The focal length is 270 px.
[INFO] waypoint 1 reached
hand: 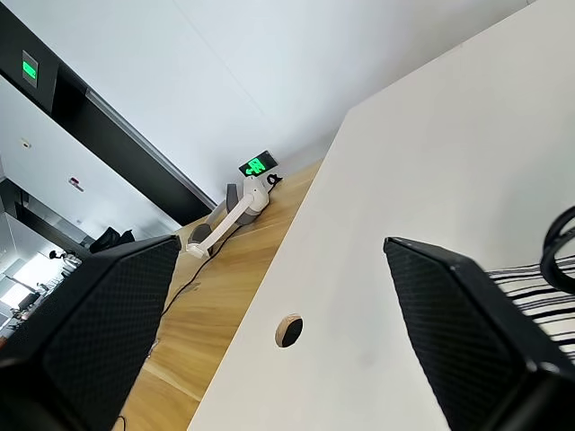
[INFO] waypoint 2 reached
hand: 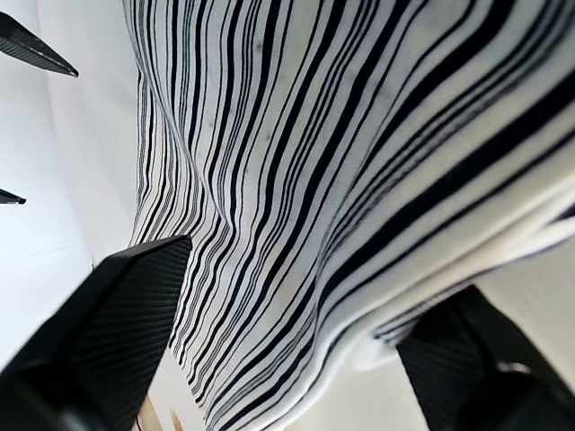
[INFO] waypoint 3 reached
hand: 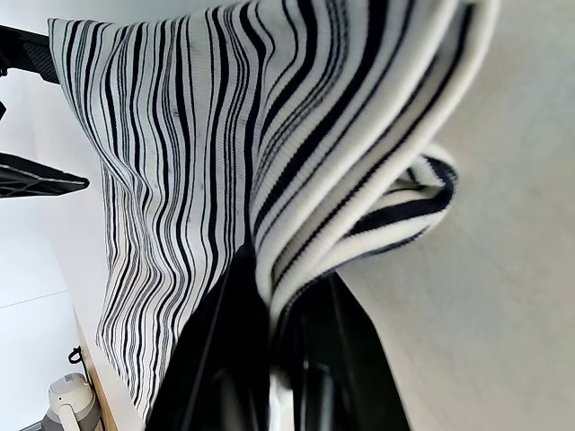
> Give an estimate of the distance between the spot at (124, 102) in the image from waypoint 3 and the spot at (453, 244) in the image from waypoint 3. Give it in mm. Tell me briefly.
The distance is about 170 mm.
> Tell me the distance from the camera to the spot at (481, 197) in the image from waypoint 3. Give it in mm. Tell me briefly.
Close to 68 mm.
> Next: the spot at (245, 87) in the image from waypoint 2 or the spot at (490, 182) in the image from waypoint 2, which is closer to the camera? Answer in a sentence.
The spot at (490, 182) in the image from waypoint 2 is in front.
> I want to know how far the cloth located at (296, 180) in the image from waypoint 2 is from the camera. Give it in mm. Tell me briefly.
Roughly 106 mm.
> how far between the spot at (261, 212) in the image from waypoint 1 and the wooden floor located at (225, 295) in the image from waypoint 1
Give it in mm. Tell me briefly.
Close to 292 mm.
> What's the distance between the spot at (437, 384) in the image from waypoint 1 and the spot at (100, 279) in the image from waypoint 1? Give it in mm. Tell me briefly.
Somewhere around 86 mm.
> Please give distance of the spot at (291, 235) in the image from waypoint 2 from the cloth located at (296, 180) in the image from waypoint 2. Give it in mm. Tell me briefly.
It comes to 23 mm.
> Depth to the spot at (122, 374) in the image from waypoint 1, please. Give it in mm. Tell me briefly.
Approximately 66 mm.
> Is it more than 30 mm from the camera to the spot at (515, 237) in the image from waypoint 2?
yes
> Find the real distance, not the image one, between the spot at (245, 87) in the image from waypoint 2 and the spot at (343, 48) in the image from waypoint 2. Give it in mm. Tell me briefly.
Estimated: 44 mm.
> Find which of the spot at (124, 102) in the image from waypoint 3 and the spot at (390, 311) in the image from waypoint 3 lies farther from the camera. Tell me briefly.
The spot at (124, 102) in the image from waypoint 3.
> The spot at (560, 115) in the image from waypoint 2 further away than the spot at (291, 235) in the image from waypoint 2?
no
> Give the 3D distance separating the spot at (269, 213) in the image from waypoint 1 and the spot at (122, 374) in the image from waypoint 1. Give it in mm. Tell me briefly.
694 mm or so.
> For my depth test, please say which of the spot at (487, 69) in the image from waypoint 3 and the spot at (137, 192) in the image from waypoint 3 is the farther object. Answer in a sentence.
The more distant is the spot at (137, 192) in the image from waypoint 3.
